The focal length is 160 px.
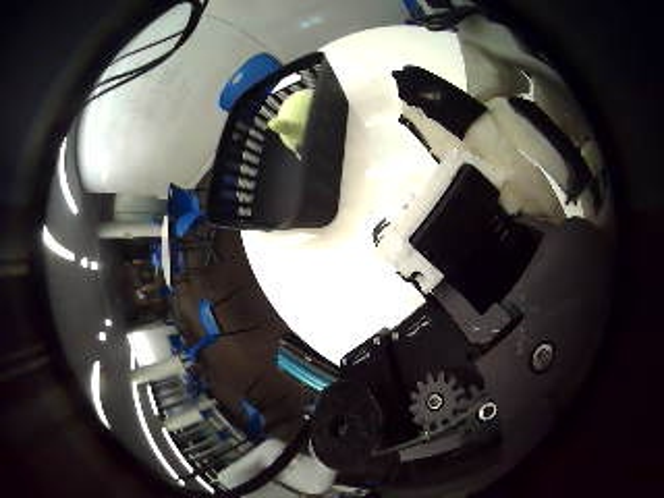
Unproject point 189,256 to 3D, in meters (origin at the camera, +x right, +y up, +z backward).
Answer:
(-3.057, -0.243, -2.644)

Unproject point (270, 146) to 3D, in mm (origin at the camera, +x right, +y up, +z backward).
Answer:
(-171, 285, -384)

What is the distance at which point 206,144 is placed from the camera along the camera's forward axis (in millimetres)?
1648

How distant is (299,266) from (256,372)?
2.533m

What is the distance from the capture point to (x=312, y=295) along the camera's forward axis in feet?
1.071

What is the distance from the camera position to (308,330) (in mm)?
333

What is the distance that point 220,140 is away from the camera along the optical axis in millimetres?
281

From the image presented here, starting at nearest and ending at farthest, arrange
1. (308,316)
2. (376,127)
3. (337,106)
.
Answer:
(337,106), (376,127), (308,316)

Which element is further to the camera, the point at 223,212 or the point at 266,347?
the point at 266,347

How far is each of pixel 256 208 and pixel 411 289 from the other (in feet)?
1.371

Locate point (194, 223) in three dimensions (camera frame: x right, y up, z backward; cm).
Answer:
(-68.1, 11.0, -61.4)

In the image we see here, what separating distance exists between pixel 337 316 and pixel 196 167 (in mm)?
3329

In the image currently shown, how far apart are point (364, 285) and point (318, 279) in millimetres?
97

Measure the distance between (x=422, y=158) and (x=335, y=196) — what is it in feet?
0.550

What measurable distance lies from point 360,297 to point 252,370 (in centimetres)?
266.9

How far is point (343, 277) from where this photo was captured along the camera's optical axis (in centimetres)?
29.3

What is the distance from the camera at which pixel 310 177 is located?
0.188m

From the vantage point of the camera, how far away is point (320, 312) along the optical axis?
0.317m

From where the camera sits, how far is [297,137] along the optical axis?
22.5 cm

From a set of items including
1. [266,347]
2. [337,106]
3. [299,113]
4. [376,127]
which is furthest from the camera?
[266,347]

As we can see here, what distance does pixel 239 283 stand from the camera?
1771 millimetres

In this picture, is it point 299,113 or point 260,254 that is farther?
point 260,254

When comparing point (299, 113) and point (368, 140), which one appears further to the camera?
point (368, 140)
